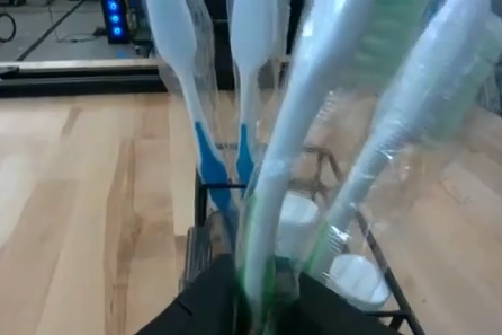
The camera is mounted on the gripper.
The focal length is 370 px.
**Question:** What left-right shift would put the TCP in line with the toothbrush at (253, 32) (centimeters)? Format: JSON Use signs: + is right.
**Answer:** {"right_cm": 0.2}

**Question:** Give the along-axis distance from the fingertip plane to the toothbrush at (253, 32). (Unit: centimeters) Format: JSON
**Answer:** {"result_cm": 3.4}

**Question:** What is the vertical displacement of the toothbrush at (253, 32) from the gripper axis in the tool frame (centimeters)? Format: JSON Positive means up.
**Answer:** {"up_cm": 6.8}

